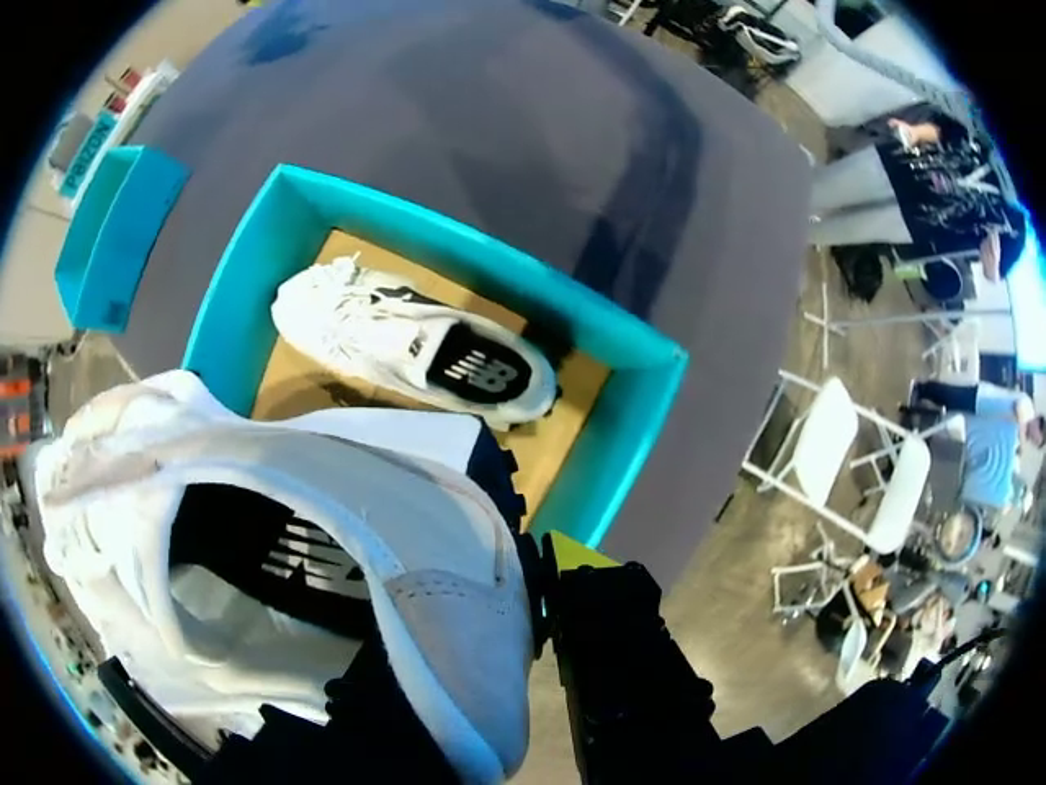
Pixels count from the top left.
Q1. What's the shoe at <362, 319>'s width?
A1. Roughly 2.8 in.

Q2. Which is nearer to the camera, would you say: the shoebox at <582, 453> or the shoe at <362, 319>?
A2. The shoe.

